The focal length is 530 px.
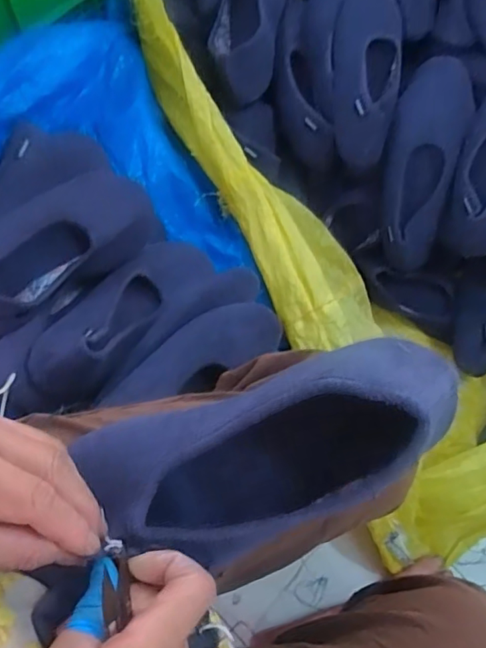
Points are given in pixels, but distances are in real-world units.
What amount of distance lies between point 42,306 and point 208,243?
26.6 cm

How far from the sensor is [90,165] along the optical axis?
62.6 cm

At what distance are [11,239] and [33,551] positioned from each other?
382 mm

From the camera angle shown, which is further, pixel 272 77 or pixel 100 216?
pixel 272 77

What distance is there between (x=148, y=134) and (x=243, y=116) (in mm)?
178

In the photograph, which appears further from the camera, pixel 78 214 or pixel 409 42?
pixel 409 42

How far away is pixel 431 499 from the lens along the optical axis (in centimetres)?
71.8

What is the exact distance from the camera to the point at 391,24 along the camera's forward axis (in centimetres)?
80.0

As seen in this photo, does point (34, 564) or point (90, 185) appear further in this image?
point (90, 185)

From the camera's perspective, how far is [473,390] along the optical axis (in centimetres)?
84.2

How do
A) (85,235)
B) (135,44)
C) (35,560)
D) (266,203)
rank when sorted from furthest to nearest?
(135,44) > (266,203) > (85,235) > (35,560)

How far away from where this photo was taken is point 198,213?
760 mm

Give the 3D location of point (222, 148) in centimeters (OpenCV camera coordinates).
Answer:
(-2.8, -22.4, 71.3)

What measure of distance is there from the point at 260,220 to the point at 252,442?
17.22 inches

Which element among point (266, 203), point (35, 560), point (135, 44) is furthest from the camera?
point (135, 44)

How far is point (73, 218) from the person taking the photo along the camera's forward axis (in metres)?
0.58

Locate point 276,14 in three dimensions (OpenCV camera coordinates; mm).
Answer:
(48, -452, 844)

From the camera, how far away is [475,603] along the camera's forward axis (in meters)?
0.33

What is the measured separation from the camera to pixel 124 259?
60.7 cm

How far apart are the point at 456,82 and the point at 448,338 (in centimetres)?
36.8

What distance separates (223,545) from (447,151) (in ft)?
2.35

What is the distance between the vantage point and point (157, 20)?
0.77 metres

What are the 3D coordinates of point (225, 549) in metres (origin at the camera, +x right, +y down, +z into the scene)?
(-0.009, 0.122, 0.276)
